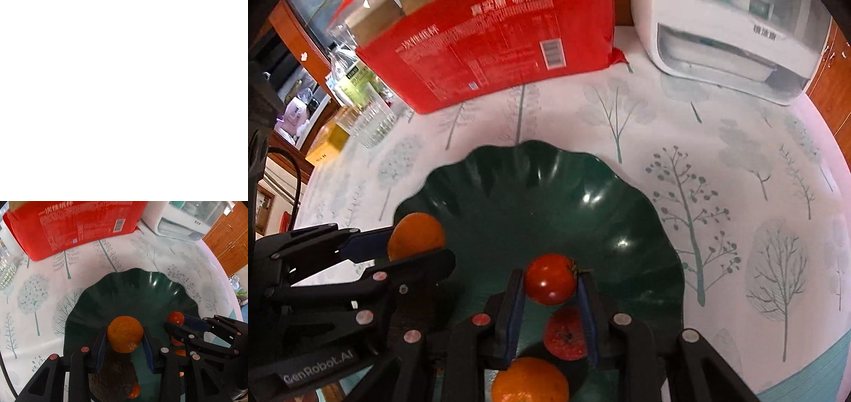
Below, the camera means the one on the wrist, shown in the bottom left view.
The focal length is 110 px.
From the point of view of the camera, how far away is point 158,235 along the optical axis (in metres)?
0.273

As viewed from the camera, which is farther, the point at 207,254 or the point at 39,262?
the point at 207,254

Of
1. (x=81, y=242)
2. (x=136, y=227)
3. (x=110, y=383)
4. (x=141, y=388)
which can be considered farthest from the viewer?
(x=136, y=227)

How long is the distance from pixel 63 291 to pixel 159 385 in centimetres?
23.3

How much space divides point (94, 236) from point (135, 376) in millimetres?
261

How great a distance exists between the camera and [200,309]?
0.688 feet

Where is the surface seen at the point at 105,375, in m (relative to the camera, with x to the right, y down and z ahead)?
(-0.019, 0.074, 0.088)

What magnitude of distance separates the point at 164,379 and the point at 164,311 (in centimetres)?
14.0

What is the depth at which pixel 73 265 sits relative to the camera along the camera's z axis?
184 mm

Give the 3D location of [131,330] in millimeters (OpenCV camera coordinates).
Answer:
(7, 27, 99)

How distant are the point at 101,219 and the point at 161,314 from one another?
8.23 inches

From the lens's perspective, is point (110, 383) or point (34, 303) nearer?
point (110, 383)

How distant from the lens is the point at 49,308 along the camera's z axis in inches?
5.87

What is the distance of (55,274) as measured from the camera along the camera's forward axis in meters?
0.171

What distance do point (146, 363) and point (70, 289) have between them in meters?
0.174

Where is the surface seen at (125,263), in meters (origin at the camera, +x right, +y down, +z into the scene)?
(0.004, -0.078, 0.208)

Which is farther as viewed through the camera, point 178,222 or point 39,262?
point 178,222

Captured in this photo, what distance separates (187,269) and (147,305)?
17.3 centimetres

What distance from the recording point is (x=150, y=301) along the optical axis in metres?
0.178

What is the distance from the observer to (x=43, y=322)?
0.456 feet

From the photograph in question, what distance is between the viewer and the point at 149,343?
0.287ft

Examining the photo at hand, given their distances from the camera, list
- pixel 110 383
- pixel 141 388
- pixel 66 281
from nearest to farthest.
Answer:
pixel 110 383, pixel 141 388, pixel 66 281

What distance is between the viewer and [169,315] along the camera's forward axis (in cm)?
16.4
